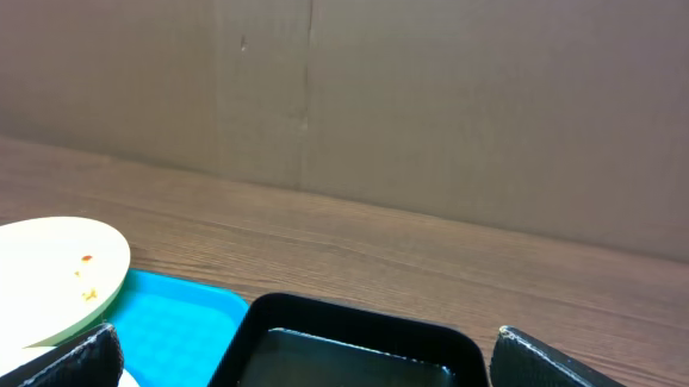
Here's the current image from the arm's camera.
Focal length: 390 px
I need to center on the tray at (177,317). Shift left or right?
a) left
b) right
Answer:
a
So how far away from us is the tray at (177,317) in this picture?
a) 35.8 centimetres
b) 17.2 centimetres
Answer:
a
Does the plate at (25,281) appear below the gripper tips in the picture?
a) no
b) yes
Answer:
a
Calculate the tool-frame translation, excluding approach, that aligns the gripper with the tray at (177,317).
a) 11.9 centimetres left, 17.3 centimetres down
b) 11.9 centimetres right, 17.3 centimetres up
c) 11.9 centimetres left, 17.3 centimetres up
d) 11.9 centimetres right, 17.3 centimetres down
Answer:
a
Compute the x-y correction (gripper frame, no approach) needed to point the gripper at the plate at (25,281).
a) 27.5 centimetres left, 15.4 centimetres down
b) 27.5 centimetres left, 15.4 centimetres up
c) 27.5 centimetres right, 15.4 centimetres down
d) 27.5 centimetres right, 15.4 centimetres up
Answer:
a
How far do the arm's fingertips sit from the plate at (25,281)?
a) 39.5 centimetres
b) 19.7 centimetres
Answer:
a
